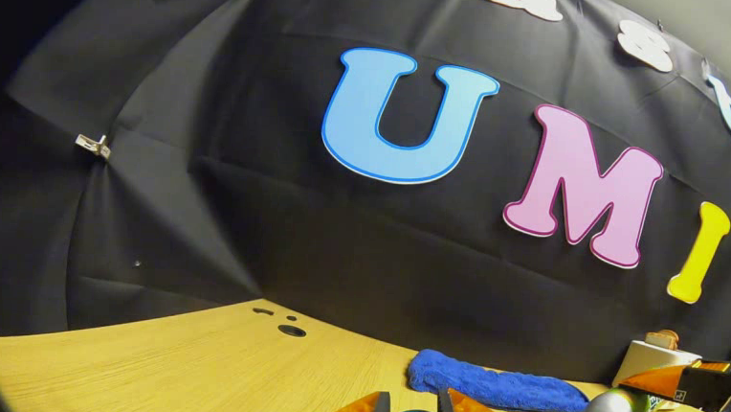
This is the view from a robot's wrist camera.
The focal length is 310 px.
### how much deeper in the frame is pixel (403, 302) than the folded blue cloth at (494, 386)
Give it in cm. Round it. Just the number.
19

### Pixel (602, 239) — depth? Give it in cm. Round it. Just the number.
47

### For this image, determine the depth of pixel (309, 228). Give it in cm. Round it. Just the number.
59

### Give me the depth of the white box at (653, 354). Give it in cm. Round it. Just the number.
35

### Checking: how far is pixel (602, 239) from the white box at (653, 354)? Give it in cm. Round it. Just the number.
32

### how far is it the folded blue cloth at (494, 386) to pixel (403, 302)
Give it in cm. Round it. Just the number.
25

### Compute the depth of pixel (399, 189) in camera coordinates. Give it in cm. Round it. Just the number.
56

